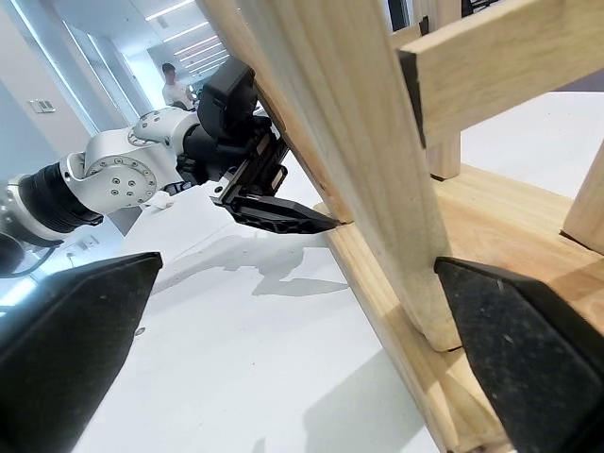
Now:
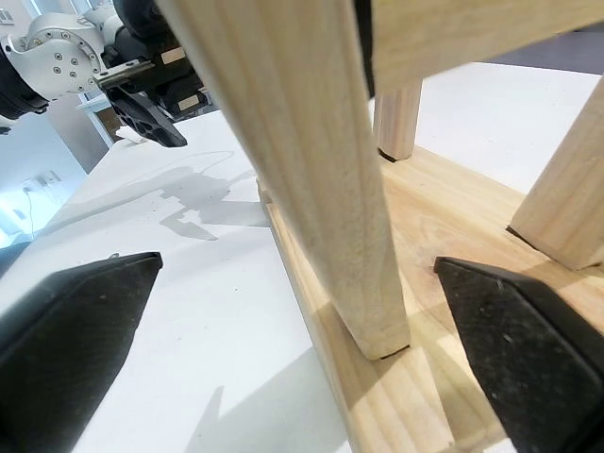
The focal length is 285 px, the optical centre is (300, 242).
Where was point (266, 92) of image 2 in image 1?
moved
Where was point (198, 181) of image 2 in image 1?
[219, 244]
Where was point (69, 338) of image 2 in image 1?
on the gripper
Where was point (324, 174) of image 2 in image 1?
moved
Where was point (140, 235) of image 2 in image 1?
[166, 307]
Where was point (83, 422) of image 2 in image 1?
on the gripper
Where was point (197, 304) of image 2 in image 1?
[218, 386]
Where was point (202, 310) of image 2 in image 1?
[223, 392]
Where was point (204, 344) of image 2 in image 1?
[225, 435]
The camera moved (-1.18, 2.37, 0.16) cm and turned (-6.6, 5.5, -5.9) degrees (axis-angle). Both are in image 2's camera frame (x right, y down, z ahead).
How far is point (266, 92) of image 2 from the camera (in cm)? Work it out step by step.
Match in image 1: it moved, so can't triangulate
Estimated depth ≈ 4.5 cm
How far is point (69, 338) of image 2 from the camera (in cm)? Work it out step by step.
Match in image 1: it moves with the camera, so can't triangulate
Estimated depth ≈ 6.0 cm
